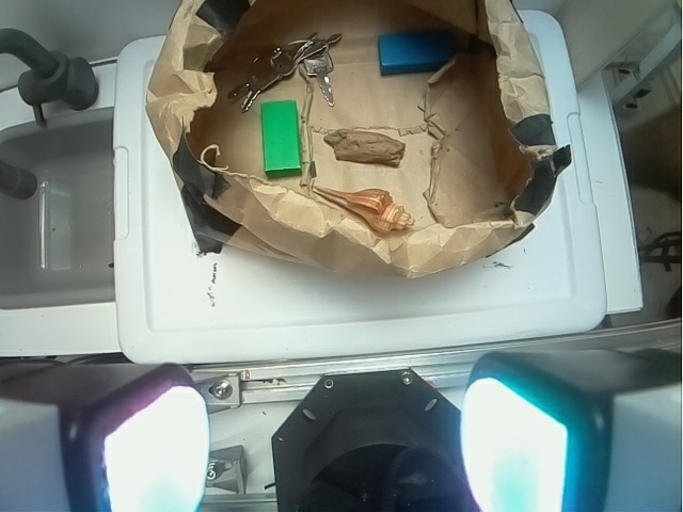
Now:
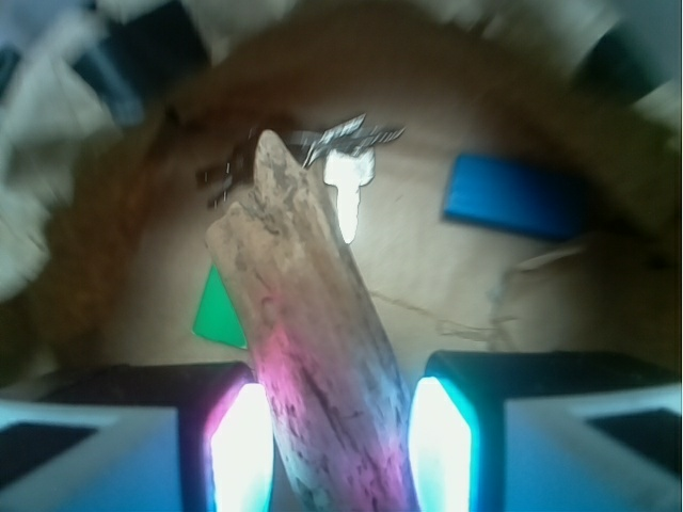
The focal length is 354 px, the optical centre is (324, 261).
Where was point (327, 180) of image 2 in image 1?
[308, 74]
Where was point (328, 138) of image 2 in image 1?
[299, 52]
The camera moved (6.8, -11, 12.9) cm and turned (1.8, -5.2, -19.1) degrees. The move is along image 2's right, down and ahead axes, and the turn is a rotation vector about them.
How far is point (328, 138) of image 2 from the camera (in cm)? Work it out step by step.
Match in image 1: (299, 52)
Lens distortion: small
Corrected for the turn = (299, 52) rotated by (-1.8, 5.2, 19.1) degrees = (398, 74)
Disparity in x = 398 - 328 = 70 px
Pixels from centre = 398 - 324 = 74 px
Depth = (focal length · move right - pixels from centre · move ahead) / disparity = (354 · 6.8 - 74 · 12.9) / 70 = (2407.2 - 954.6) / 70 = 1452.6 / 70 = 20.8 cm
